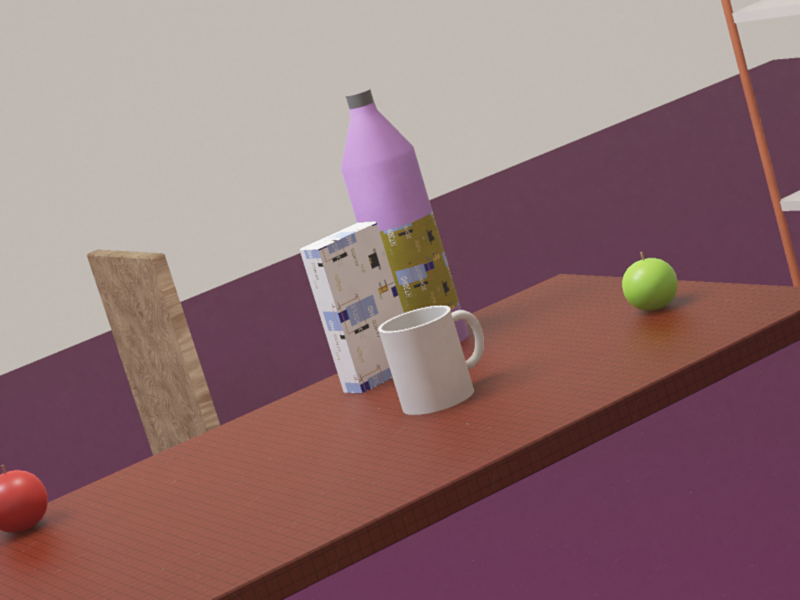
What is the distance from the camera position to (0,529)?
7.040 feet

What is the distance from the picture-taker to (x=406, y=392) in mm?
2152

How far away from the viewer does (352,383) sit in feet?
7.562

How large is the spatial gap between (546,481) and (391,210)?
184.7 centimetres

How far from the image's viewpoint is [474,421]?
2.070 metres

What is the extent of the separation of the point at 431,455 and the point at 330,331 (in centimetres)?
33.9

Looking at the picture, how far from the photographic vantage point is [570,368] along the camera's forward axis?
7.070 ft

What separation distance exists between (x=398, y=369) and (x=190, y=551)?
336mm

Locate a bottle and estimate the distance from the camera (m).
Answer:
(397, 207), 2.343 m

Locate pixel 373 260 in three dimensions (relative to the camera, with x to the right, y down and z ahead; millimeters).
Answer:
(-30, -45, 2310)

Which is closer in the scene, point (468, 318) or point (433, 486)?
point (433, 486)

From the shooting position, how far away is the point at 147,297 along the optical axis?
480.4 centimetres

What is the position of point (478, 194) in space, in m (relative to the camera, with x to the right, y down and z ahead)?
(0.281, -0.378, 7.336)

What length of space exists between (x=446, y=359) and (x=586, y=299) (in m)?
0.333

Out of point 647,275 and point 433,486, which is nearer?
point 433,486

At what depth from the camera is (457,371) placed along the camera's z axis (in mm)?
2149

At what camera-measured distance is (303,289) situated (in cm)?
661.4

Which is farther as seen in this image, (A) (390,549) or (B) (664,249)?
(B) (664,249)
